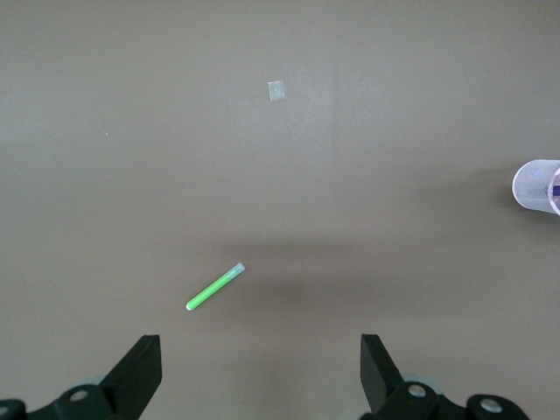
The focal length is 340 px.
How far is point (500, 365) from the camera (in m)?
0.604
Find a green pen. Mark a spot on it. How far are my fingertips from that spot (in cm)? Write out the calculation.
Where the fingertips would meet: pixel (261, 342), depth ≈ 16.4 cm
Green pen: pixel (199, 299), depth ≈ 61.4 cm
Ahead = object depth − fingertip depth = 61.4 − 16.4 = 45.0 cm
Right of the fingertips ≈ -14.1 cm
Down from the fingertips ≈ 9.4 cm
Straight-line distance = √(ahead² + right² + down²) = √(45.0² + (-14.1)² + 9.4²) = 48.1 cm
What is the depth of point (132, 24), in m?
0.551
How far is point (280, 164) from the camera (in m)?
0.573
